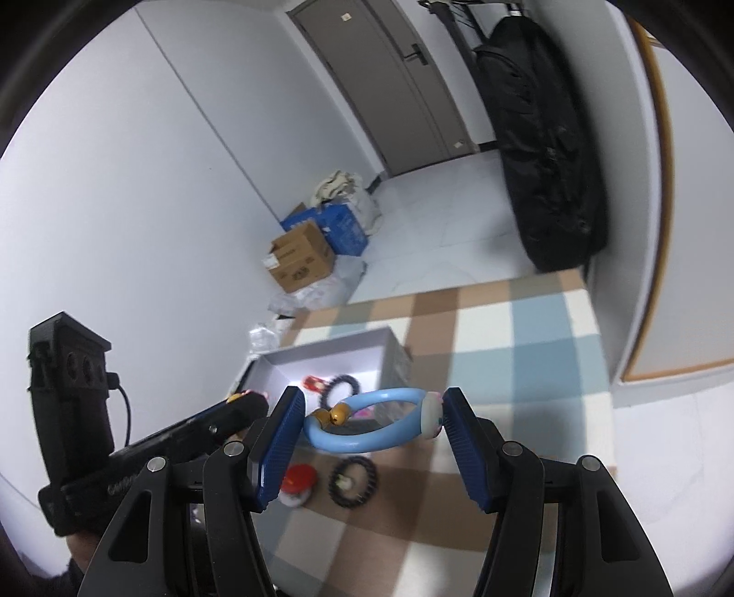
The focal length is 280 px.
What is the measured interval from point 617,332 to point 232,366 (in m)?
1.271

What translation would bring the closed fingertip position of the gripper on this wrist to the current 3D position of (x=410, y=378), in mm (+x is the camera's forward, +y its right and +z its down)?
(157, 36, 25)

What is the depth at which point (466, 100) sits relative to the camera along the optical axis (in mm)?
1637

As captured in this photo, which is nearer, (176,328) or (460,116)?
(176,328)

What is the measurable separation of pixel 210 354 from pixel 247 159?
98.1cm

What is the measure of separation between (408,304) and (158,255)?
1002 mm

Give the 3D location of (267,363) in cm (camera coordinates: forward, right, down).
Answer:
(34.3, -13.7, 5.7)

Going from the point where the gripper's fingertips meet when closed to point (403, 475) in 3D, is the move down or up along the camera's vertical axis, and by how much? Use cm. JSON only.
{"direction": "down", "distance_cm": 9.6}

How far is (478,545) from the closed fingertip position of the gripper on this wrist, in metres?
0.143

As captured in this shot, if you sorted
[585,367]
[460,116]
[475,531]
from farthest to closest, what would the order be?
[460,116] > [585,367] > [475,531]

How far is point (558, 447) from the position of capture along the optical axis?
0.539 feet

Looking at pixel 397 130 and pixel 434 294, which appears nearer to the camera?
pixel 434 294

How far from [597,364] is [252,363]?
122.1 centimetres

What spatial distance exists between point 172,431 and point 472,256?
1124mm

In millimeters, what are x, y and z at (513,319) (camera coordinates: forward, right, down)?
(271, 144, 1)

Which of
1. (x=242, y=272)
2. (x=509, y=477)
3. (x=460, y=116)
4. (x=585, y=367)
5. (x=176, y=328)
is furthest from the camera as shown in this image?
(x=460, y=116)

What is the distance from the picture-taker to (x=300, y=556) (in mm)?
185

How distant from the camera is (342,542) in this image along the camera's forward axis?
7.32 inches

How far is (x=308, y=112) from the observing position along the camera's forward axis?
62.83 inches

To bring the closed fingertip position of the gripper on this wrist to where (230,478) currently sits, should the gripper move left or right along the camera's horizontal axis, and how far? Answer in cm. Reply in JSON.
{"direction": "left", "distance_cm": 3.8}

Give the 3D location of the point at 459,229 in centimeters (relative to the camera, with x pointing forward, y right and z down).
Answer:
(125.2, 40.3, -42.4)

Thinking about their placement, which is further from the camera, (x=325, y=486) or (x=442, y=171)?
(x=442, y=171)

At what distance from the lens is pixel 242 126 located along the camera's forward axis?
1.140 meters

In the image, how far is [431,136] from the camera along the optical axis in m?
1.982

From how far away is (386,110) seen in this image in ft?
6.251

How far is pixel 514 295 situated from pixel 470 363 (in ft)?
0.324

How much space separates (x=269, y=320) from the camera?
127.8 centimetres
